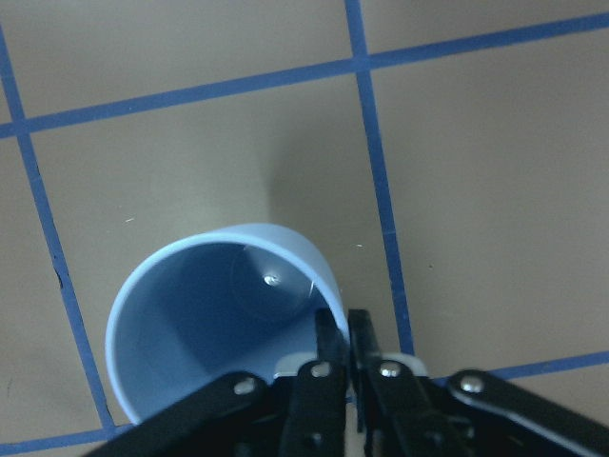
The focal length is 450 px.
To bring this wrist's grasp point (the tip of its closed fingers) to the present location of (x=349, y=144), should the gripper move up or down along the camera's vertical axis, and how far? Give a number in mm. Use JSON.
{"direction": "up", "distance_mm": 95}

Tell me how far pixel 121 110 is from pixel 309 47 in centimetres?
13.5

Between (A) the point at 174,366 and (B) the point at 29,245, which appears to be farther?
(B) the point at 29,245

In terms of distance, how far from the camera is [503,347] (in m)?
0.33

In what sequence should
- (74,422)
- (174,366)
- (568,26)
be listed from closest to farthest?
(174,366)
(568,26)
(74,422)

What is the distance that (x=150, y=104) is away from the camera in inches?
11.87

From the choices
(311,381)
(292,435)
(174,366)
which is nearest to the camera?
(292,435)

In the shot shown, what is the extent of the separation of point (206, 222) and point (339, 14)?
0.544ft

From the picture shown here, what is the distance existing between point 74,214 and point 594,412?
41.5 cm

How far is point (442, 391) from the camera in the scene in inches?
4.39

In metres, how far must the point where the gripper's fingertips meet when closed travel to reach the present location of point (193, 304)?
0.08

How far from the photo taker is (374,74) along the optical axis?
295 mm

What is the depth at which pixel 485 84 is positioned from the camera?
0.29 m

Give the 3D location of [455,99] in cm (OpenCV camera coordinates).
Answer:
(9.5, -8.5, 29.7)

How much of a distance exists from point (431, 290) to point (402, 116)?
125 mm

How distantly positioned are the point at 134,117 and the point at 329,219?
0.15m

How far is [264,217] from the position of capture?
1.034 ft

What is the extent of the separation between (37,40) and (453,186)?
297 mm

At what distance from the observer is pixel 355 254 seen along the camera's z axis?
319 mm

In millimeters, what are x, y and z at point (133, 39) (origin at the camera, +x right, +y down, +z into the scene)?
(-118, -124, 294)

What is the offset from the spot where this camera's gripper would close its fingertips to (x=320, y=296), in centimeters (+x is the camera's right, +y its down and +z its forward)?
(-0.7, 0.1, 9.3)

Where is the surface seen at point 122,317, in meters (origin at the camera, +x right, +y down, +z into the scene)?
(-0.065, 0.031, 0.151)

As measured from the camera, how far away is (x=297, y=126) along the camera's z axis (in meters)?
0.30

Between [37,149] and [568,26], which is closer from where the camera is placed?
[568,26]

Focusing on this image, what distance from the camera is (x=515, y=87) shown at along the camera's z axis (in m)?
0.29

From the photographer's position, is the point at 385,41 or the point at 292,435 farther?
the point at 385,41

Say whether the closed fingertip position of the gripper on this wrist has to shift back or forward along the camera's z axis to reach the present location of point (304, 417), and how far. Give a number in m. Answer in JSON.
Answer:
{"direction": "back", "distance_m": 0.069}
